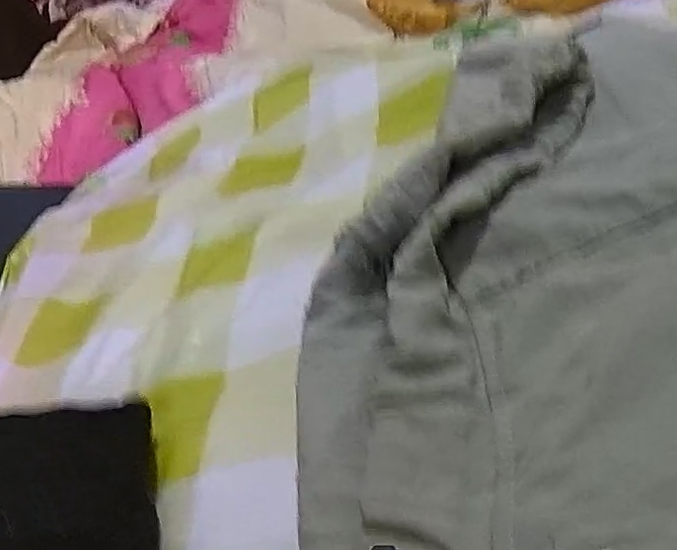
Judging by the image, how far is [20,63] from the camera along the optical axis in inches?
48.57

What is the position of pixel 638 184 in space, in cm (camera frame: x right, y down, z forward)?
(11.8, -3.9, 27.8)

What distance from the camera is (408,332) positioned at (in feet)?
0.829

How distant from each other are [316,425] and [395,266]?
0.233 ft

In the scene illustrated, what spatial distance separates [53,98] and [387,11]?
41.1 cm

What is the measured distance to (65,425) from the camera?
0.928 feet

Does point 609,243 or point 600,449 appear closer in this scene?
point 600,449

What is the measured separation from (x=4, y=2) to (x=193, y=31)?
52.1 cm

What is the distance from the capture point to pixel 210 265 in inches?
15.38

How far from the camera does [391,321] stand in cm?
25.7

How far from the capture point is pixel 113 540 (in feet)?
0.789

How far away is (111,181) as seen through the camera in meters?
0.613

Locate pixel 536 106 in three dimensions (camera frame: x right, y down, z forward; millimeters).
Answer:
(89, -81, 329)

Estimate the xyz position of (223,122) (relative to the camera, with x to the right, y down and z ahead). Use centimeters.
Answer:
(-9.7, -12.5, 59.3)

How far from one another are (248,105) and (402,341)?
0.388 meters

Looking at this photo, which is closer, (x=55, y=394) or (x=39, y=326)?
(x=55, y=394)

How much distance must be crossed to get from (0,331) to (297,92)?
0.274 m

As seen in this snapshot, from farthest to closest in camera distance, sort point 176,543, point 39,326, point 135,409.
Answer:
point 39,326 > point 135,409 > point 176,543

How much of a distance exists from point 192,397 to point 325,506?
114 mm

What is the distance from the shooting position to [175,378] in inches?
12.74

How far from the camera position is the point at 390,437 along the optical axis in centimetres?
22.3

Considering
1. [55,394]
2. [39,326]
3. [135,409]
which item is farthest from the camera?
[39,326]
